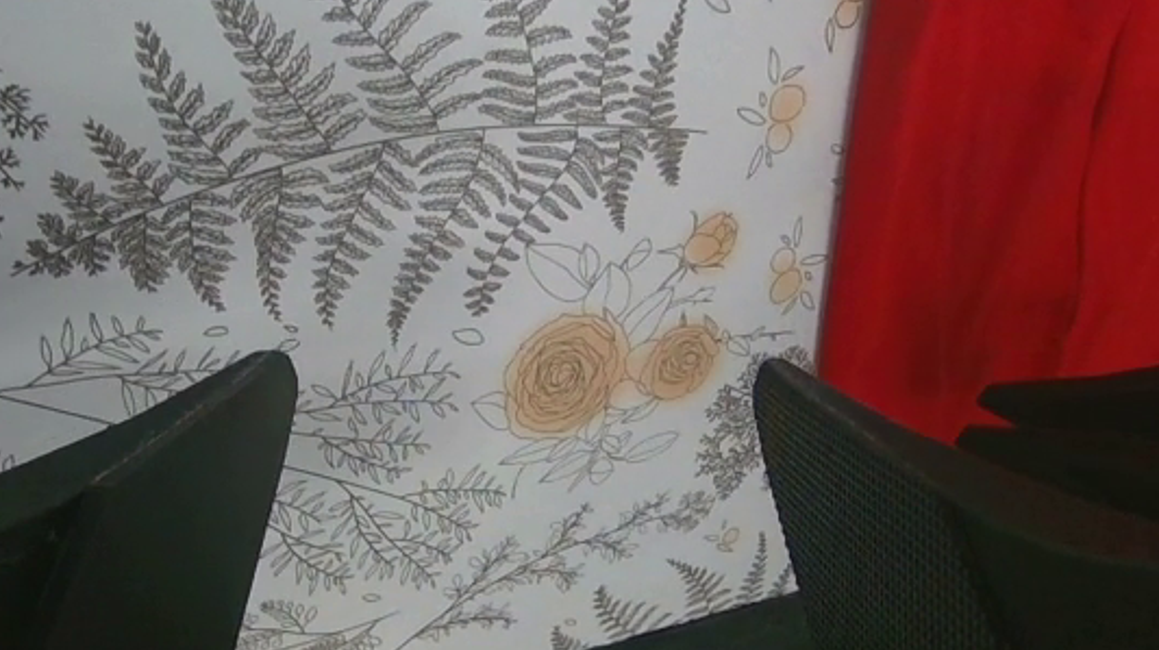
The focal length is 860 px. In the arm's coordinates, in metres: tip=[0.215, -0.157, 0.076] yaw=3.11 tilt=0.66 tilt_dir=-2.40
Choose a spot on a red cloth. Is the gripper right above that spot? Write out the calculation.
Red cloth: pixel (1042, 177)
Where the gripper would land: (388, 248)
Gap right in the image ≈ 0.239 m
Gap up in the image ≈ -0.017 m (as if seen from straight overhead; perspective puts the point's pixel above the landing spot)
Image right, in the arm's axes = (cos(yaw), sin(yaw)) = (cos(3.11), sin(3.11)) = (-1.000, 0.032)
Image up, in the arm's axes = (-sin(yaw), cos(yaw)) = (-0.032, -1.000)
Move = gap right · image right + gap up · image up = 0.239 · (-1.000, 0.032) + (-0.017) · (-0.032, -1.000) = (-0.238, 0.025) m
New position = tip + move = (0.215, -0.157) + (-0.238, 0.025) = (-0.023, -0.132) m
Distance to move = √((-0.238)² + 0.025²) = 0.239 m
Lined up (within 0.02 m)? 0.239 ≥ 0.02, so no
